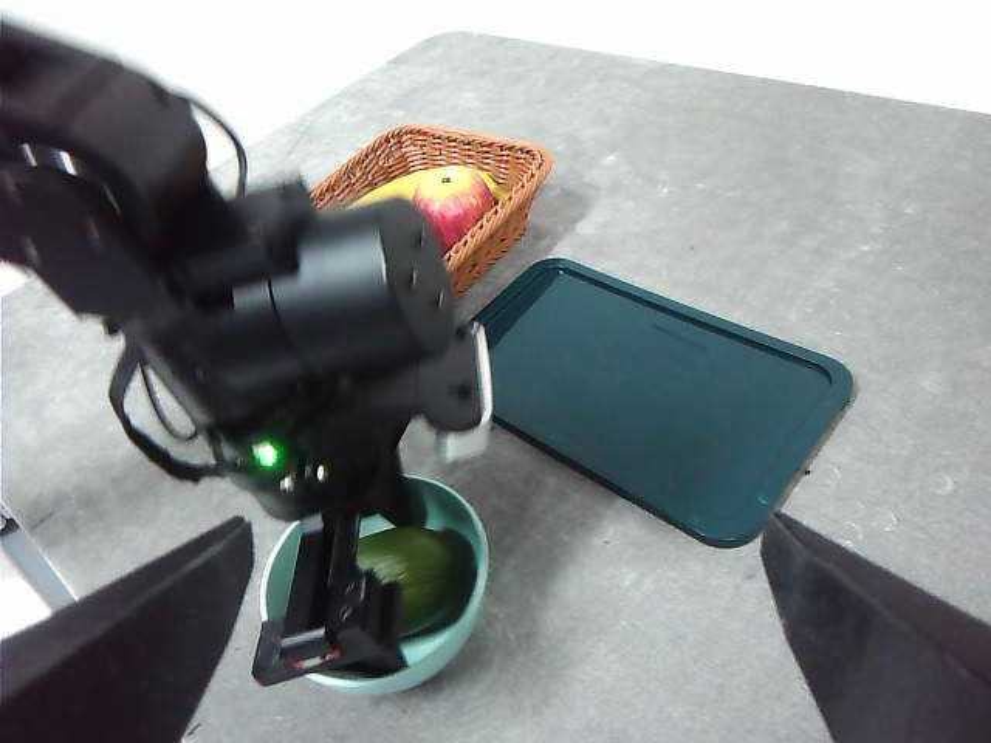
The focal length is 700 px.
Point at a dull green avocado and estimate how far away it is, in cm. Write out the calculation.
Pixel: (415, 571)
Opposite edges: (398, 527), (448, 615)
Apparent size = sqrt((448 - 398)**2 + (615 - 527)**2) = 101 px
True size ~ 5.3 cm
Depth = focal length * true size / apparent size = 700 * 5.3 / 101 = 36.7 cm
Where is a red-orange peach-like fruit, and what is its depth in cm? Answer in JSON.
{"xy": [451, 203], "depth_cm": 56.9}
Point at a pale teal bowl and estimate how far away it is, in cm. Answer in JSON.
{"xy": [473, 585], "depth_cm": 38.0}
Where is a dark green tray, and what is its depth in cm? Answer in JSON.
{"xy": [666, 395], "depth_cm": 47.6}
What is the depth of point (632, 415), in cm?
47.0
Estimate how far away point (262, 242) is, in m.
0.226
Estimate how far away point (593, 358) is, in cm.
51.3
